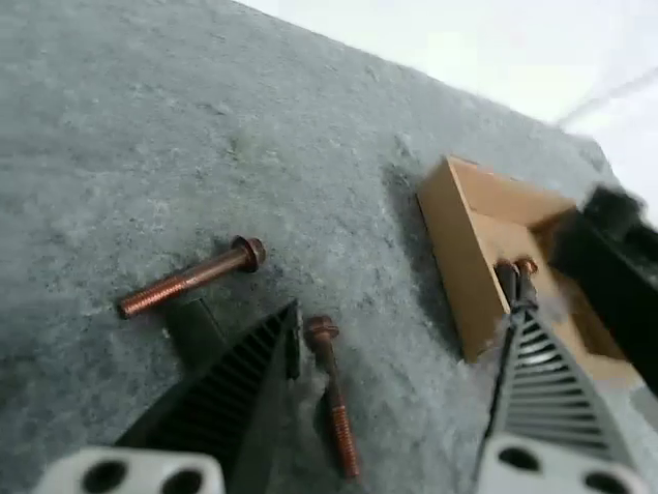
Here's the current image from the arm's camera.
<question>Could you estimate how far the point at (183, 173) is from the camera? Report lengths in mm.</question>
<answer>Around 266 mm.</answer>
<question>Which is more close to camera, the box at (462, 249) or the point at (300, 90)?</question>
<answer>The box at (462, 249).</answer>
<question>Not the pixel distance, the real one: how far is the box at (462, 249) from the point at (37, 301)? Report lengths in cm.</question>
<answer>Around 23.7 cm.</answer>
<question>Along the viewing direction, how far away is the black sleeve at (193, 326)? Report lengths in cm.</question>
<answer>Around 19.8 cm.</answer>
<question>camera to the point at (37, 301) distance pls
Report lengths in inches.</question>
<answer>Around 7.2 in.</answer>
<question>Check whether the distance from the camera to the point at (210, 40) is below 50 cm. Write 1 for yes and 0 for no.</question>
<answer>1</answer>
